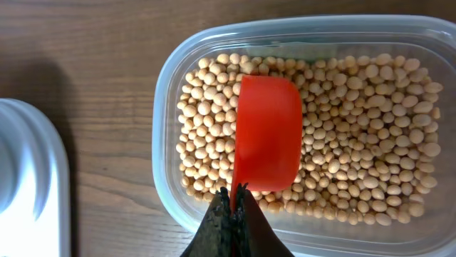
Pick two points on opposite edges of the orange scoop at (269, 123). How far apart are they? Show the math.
Physical size ~ 5.5 cm
Opposite edges: (264, 191), (273, 77)
Size in pixels = sqrt((273 - 264)**2 + (191 - 77)**2) = 114 px
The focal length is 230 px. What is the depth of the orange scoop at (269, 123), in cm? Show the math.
Distance = focal length * physical size / size in pixels = 230 * 5.5 / 114 = 11.1 cm
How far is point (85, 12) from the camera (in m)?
0.230
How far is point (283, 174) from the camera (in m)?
0.103
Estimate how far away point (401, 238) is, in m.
0.112
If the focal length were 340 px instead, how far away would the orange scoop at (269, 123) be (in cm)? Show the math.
Distance = focal length * physical size / size in pixels = 340 * 5.5 / 114 = 16.4 cm
